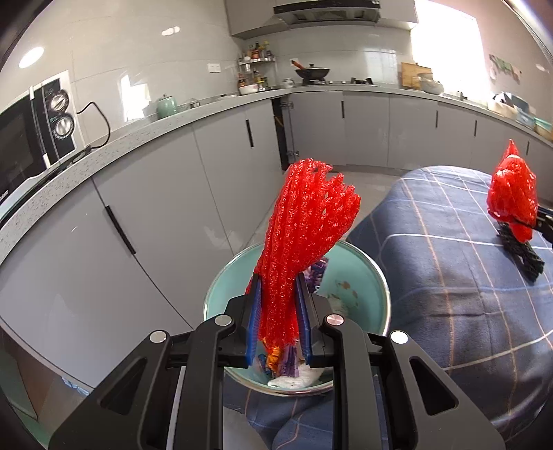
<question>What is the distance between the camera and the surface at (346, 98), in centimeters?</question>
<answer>139.5 cm or so.</answer>
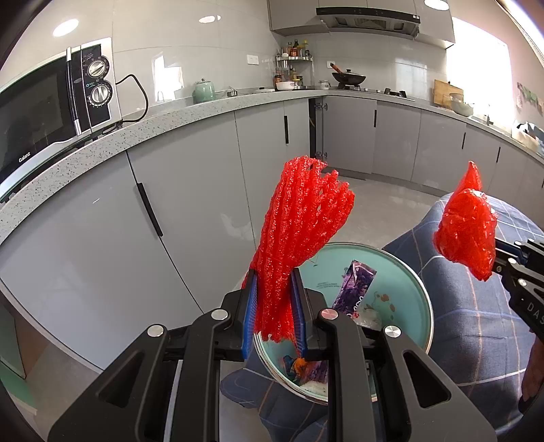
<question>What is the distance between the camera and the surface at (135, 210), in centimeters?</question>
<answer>39.6 cm or so.</answer>
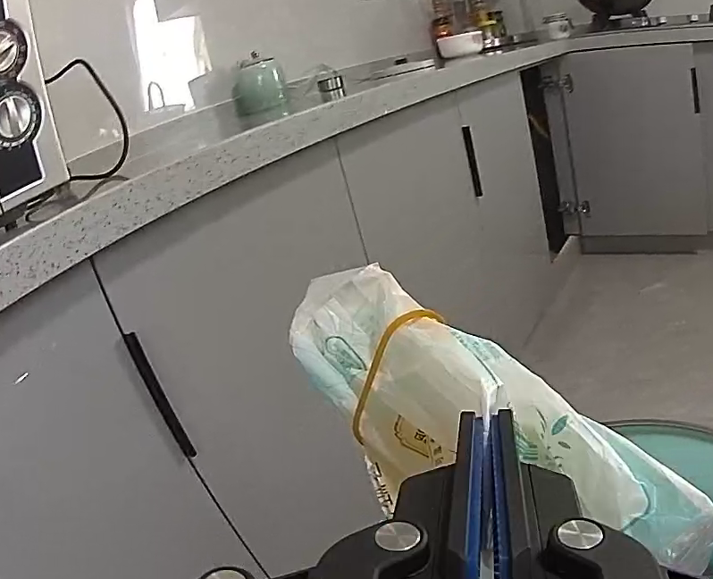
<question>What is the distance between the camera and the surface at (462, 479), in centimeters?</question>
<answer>9.5 cm or so.</answer>
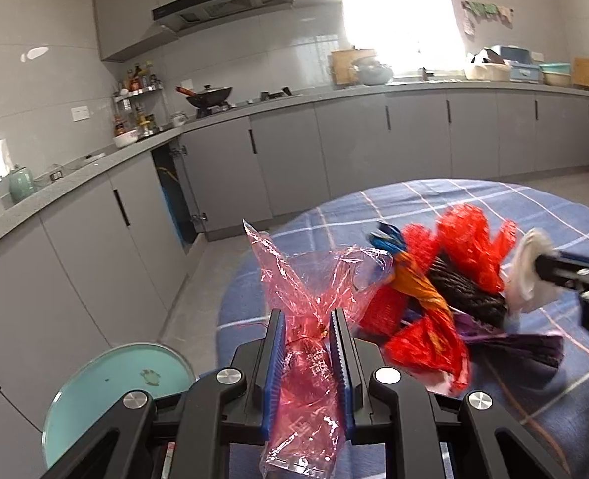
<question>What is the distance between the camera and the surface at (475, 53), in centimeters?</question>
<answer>191.6 cm or so.</answer>
